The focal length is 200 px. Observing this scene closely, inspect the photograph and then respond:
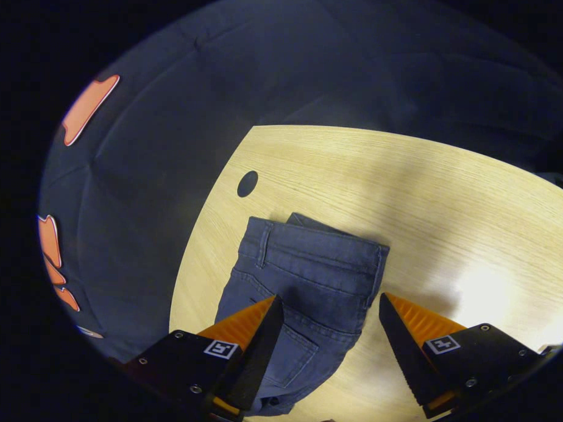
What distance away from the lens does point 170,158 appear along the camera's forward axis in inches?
13.47

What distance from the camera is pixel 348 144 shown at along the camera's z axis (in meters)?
0.230

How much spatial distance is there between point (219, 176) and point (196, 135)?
124 millimetres

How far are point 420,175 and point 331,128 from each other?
162 mm

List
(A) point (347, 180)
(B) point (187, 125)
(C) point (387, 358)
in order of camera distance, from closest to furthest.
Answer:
(C) point (387, 358) → (A) point (347, 180) → (B) point (187, 125)

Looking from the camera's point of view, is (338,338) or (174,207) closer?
(338,338)

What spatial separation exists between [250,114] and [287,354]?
0.488 metres

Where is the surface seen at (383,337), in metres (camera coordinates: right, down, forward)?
(0.081, 0.126, 0.119)

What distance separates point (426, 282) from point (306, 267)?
11.2 centimetres

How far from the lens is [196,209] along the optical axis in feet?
1.422

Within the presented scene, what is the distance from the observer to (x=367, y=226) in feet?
0.567

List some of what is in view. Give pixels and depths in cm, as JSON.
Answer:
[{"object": "counter", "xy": [451, 195], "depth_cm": 12.6}]

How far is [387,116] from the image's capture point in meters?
0.433

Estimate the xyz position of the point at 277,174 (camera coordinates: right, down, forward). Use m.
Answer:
(-0.007, -0.063, 0.296)

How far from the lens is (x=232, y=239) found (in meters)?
0.315

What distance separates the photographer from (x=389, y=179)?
0.175 meters

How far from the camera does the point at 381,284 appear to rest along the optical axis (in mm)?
142

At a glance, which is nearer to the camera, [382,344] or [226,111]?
[382,344]
